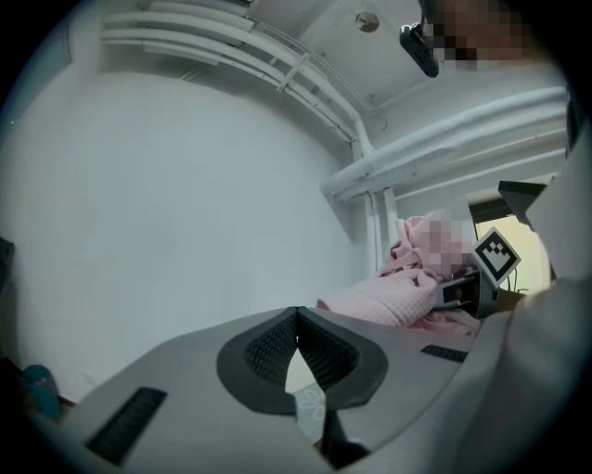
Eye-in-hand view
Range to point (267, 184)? 0.916 meters
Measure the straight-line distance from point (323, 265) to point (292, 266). 0.285 meters
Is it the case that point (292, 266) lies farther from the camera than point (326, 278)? no
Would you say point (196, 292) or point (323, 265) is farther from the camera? point (323, 265)
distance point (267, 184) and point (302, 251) 0.529 meters
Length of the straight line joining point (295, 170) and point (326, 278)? 0.912 meters
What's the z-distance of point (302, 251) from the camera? 0.985 meters
